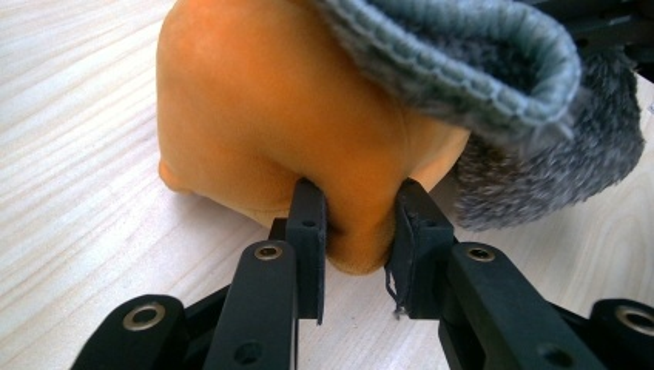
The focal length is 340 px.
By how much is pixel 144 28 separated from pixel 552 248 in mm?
278

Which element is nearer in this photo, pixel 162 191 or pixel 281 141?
pixel 281 141

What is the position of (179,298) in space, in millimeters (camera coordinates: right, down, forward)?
(-62, 47, 140)

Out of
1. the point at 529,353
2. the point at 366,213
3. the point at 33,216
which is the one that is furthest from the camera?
the point at 33,216

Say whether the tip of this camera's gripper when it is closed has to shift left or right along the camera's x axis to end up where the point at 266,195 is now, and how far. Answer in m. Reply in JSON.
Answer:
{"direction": "left", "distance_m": 0.028}

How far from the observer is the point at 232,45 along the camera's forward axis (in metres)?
0.082

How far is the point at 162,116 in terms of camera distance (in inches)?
4.57

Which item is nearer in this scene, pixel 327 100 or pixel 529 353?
pixel 529 353

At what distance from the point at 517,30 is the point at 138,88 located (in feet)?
0.606

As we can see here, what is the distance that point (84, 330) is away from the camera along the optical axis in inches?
5.03

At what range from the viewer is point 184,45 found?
0.285 ft

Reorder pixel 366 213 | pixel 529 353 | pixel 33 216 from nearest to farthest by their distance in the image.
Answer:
pixel 529 353 < pixel 366 213 < pixel 33 216

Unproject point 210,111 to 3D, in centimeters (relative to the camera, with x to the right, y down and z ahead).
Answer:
(-3.5, -2.2, 10.1)

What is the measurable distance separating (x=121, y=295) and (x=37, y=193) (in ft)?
0.204

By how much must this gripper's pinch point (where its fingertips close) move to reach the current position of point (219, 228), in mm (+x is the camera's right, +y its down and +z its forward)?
(-60, 13, 43)

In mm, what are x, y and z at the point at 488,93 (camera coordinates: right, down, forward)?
(35, -20, 73)

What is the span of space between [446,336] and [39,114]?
20.6 cm

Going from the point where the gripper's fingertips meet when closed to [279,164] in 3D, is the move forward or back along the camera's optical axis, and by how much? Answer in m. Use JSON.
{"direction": "back", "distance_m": 0.021}

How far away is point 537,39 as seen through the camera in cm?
8.6

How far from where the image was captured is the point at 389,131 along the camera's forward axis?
0.096 metres

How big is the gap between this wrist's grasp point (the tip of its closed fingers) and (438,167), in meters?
0.033

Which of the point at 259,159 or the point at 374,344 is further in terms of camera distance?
the point at 374,344

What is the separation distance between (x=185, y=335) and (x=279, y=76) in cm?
6.6

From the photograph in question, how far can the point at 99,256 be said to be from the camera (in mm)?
141

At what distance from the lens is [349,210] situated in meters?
0.090

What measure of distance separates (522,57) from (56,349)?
0.597 ft

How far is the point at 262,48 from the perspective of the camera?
0.079m
